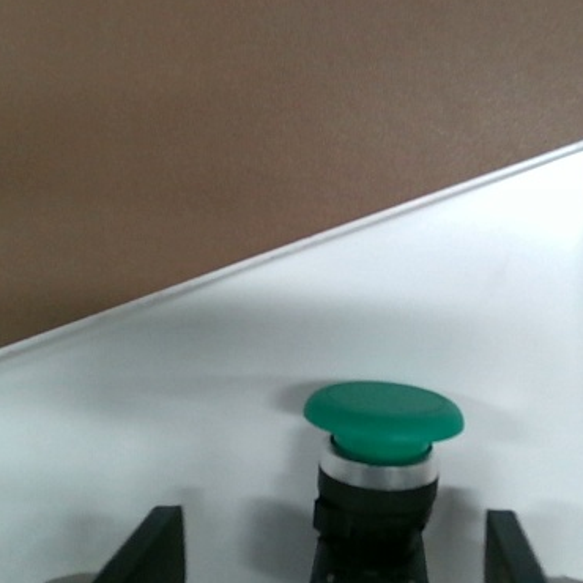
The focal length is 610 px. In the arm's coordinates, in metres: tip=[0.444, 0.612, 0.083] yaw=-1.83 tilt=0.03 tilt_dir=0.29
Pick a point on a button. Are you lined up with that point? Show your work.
Button: at (377, 522)
Spot straight below the gripper: (340, 533)
Offset right in the image ~ 0.010 m
Offset up in the image ~ 0.009 m
Image right, in the arm's axes = (cos(yaw), sin(yaw)) = (cos(-1.83), sin(-1.83)) = (-0.256, -0.967)
Image up, in the arm's axes = (-sin(yaw), cos(yaw)) = (0.967, -0.256)
Move = offset right * image right + offset up * image up = 0.010 * (-0.256, -0.967) + 0.009 * (0.967, -0.256) = (0.006, -0.012) m
Goal = tip + move = (0.444, 0.612) + (0.006, -0.012) = (0.450, 0.600) m
Distance to move = sqrt(0.006**2 + (-0.012)**2) = 0.013 m
Lined up (within 0.02 m)? 0.013 < 0.02, so yes
